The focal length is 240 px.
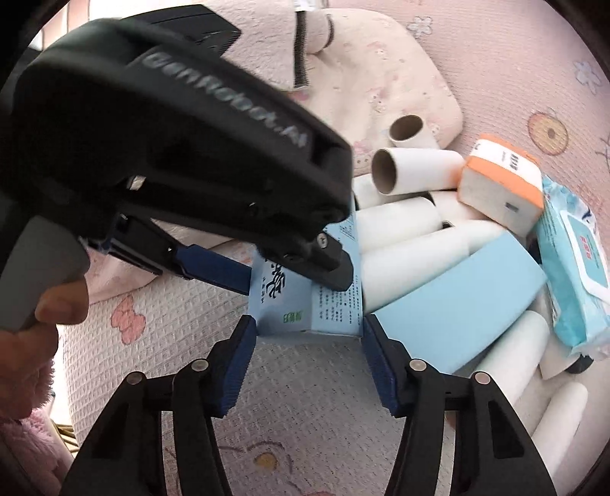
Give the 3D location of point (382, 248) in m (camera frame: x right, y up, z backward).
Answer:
(0.051, 0.006, -0.147)

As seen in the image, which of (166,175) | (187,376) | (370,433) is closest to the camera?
(166,175)

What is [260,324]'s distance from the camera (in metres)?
0.116

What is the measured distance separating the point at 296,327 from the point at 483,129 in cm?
36.9

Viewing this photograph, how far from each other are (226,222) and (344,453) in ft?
0.434

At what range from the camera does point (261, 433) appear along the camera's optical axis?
0.363ft

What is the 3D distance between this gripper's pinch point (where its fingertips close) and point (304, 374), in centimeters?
3.5

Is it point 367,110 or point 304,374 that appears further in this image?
point 367,110

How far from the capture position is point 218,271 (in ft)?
0.389

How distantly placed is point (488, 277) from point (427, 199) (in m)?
0.087

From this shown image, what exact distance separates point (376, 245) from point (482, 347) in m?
0.098

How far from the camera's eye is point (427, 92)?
0.218 metres

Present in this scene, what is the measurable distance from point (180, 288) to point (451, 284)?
0.665 ft

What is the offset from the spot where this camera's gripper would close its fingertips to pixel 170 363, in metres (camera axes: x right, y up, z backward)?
(-0.100, -0.042, -0.011)

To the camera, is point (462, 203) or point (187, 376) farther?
point (462, 203)

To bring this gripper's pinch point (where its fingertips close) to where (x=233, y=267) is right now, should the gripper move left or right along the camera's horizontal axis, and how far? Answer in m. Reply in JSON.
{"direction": "left", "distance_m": 0.040}

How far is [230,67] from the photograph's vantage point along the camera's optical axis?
4.1 cm

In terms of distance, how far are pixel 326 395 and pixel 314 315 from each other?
60mm

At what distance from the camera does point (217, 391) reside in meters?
0.065

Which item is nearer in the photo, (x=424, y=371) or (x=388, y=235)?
(x=424, y=371)

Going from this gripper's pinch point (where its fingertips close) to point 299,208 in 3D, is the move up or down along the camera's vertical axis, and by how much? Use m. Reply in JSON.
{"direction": "up", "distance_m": 0.048}

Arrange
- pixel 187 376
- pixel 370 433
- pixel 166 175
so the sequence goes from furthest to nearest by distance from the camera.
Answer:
pixel 370 433
pixel 187 376
pixel 166 175

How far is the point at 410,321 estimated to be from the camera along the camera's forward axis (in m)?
0.119

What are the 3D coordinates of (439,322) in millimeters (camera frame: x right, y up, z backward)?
(77, -37, -115)

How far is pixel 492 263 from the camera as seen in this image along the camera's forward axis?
12.1cm

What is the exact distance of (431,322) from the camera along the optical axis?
116 millimetres

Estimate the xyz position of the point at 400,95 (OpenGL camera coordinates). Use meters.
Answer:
(0.113, 0.192, -0.213)
